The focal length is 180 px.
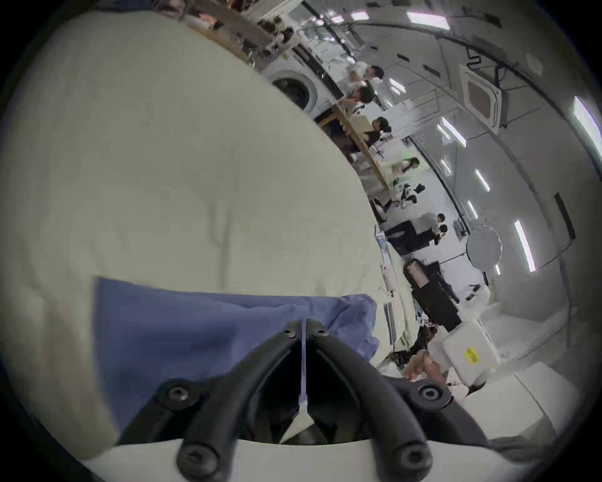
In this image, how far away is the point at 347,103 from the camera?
1804mm

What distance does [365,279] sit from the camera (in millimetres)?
511

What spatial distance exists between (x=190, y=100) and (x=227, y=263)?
27.8 centimetres

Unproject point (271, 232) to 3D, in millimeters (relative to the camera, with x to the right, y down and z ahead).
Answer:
(-43, -13, 255)

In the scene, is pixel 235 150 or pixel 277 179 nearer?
pixel 235 150

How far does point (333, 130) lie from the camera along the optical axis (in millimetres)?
1901

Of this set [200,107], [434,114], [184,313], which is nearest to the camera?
[184,313]

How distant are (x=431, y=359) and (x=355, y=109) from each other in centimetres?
266.5

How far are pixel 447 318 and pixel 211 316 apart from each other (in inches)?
11.15

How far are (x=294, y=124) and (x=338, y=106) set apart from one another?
98.8 cm

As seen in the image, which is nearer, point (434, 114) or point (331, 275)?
point (331, 275)

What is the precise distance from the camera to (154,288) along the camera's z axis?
11.1 centimetres

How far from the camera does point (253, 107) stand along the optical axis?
36.4 cm

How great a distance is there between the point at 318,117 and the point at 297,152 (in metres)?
1.208

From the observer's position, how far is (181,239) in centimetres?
14.6

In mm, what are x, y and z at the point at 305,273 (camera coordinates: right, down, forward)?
(6, 51, 285)

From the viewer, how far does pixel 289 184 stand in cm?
35.2

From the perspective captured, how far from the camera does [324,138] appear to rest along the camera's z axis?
0.886m

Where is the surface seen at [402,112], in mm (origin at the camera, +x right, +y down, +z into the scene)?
(3695, -4732, 4744)

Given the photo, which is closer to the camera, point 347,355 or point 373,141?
point 347,355

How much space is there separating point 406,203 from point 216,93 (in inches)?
172.93

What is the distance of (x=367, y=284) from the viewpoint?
0.509m

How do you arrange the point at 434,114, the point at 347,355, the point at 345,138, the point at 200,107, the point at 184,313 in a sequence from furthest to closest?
the point at 434,114 → the point at 345,138 → the point at 200,107 → the point at 184,313 → the point at 347,355
